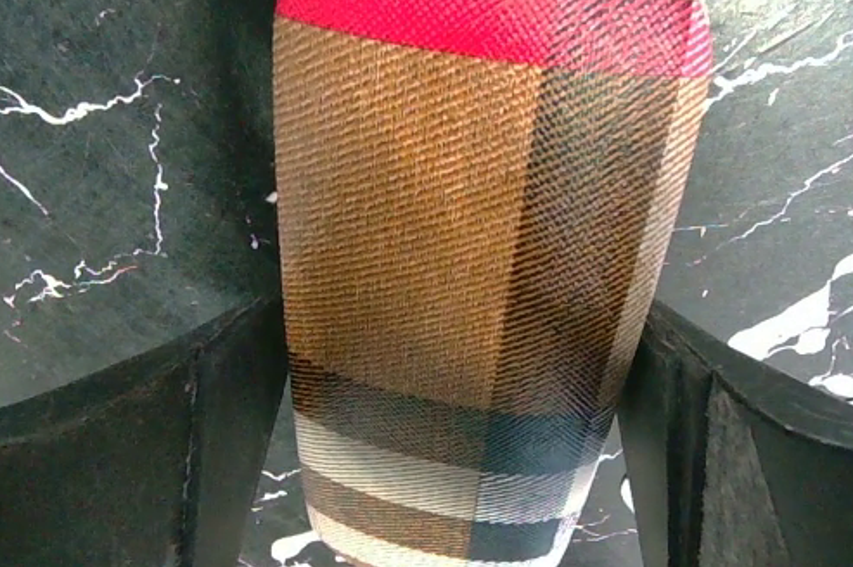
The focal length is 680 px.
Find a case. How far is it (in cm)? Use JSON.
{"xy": [485, 184], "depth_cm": 9.4}
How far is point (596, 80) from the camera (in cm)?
8.6
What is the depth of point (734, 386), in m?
0.088
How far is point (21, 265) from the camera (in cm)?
14.9
